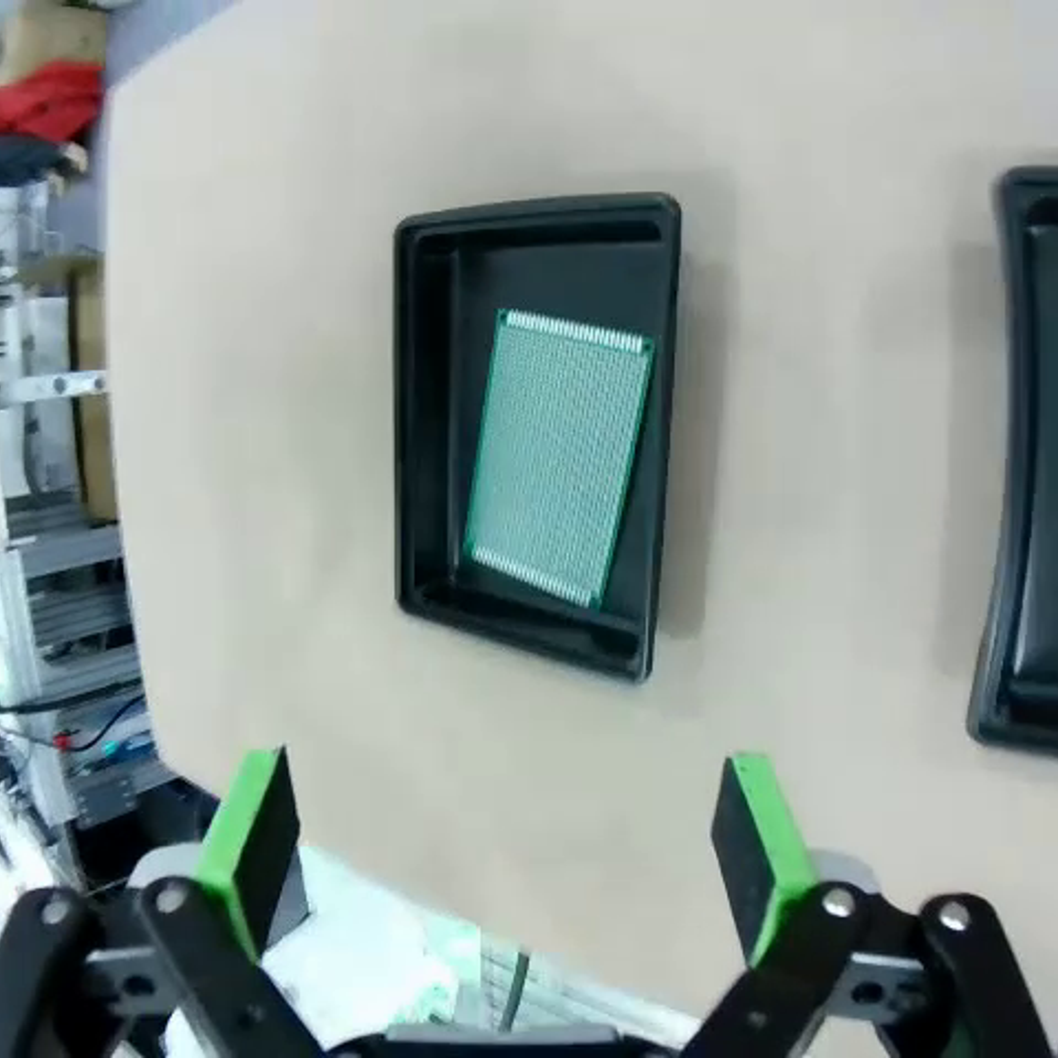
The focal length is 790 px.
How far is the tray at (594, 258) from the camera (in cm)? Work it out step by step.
Actual span ~ 18.6 cm
Edges: (520, 646), (539, 201)
Span in pixels = sqrt((539 - 520)**2 + (646 - 201)**2) = 445 px
Distance = focal length * actual span / span in pixels = 790 * 18.6 / 445 = 33.0 cm
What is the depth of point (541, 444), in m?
0.347
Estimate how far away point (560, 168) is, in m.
0.313
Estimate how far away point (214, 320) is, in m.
0.481
